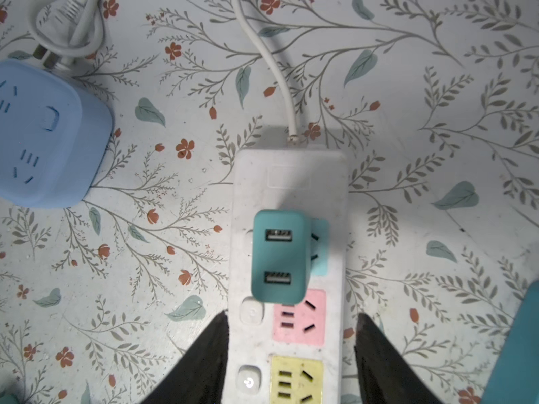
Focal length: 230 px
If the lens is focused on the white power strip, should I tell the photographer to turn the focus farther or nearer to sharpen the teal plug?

Nearer

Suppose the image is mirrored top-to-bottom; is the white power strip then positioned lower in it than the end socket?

Yes

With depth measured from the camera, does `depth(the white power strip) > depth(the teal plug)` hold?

Yes

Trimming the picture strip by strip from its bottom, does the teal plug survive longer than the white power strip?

No

